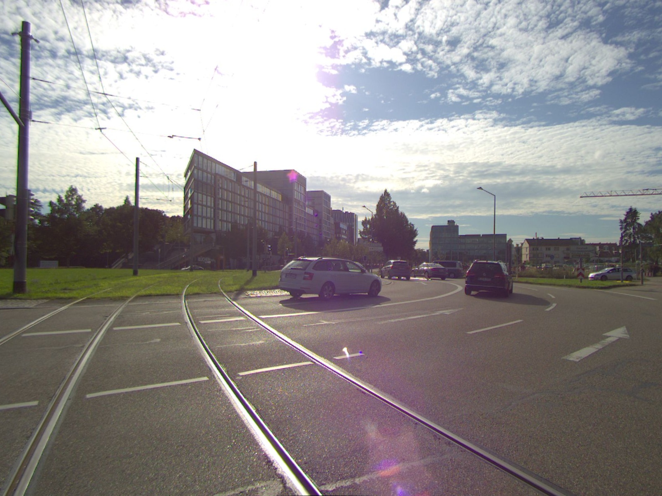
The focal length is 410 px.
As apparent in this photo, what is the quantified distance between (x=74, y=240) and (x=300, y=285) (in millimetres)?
64358

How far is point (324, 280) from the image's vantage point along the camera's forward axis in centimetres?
1404

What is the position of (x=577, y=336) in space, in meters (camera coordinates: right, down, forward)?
(4.68, 1.62, 7.79)

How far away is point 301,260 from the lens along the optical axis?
13.5 metres

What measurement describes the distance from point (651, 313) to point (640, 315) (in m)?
0.84

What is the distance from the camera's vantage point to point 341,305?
1169 cm

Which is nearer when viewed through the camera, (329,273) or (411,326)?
(411,326)

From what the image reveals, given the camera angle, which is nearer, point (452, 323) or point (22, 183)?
point (452, 323)

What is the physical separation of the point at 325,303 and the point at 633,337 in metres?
7.31

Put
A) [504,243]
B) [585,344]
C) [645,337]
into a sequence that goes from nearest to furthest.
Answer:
[585,344], [645,337], [504,243]

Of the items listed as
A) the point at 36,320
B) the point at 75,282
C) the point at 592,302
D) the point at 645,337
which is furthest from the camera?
the point at 75,282

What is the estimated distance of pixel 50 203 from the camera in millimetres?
64434

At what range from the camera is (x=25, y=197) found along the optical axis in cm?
1353

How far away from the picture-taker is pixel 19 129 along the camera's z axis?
43.3ft

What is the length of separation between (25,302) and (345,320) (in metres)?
8.86

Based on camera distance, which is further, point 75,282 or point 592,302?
point 75,282

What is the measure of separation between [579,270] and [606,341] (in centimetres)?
2835

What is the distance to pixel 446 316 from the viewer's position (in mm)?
9919

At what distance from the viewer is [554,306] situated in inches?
491

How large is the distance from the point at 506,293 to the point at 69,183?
233 feet

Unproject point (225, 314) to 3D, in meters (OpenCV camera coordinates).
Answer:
(-2.48, 1.52, 9.56)

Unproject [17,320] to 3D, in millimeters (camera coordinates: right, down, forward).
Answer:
(-6557, 1464, 8419)

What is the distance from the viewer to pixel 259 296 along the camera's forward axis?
44.9 ft
